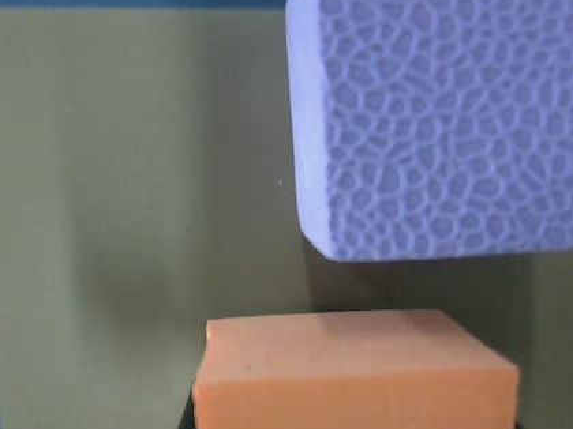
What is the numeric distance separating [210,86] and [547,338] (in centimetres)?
11.9

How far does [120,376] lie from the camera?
177 millimetres

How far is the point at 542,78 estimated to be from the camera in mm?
112

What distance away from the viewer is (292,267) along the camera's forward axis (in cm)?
17.7

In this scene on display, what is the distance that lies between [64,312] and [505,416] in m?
0.118

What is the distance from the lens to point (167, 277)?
0.576 ft

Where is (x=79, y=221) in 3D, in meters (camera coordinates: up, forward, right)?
(-0.002, 0.173, -0.056)

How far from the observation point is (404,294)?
179 mm

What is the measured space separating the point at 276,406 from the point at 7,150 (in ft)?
0.347

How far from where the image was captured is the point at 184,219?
17.5 centimetres

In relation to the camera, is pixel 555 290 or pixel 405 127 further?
pixel 555 290

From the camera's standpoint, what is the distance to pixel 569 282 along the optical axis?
181mm

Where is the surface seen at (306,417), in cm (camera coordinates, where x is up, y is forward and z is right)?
(-3.7, 11.3, 0.4)

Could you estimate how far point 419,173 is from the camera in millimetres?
112

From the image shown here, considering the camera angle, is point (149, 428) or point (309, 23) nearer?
point (309, 23)

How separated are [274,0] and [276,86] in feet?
0.072

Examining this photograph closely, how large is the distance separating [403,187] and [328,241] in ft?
0.054

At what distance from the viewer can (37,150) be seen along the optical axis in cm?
17.1

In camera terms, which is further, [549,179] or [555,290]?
[555,290]

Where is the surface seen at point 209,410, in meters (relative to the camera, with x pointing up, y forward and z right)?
(-0.035, 0.113, -0.014)
